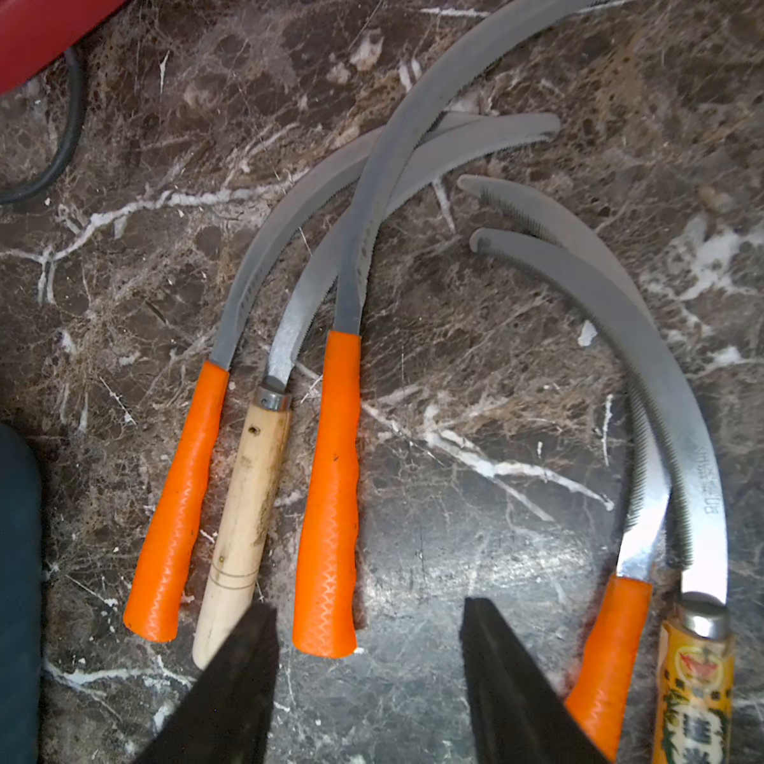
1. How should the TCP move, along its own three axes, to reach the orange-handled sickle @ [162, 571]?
left by 11.2 cm / down by 9.9 cm / forward by 9.7 cm
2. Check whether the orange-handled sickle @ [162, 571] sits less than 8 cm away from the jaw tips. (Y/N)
N
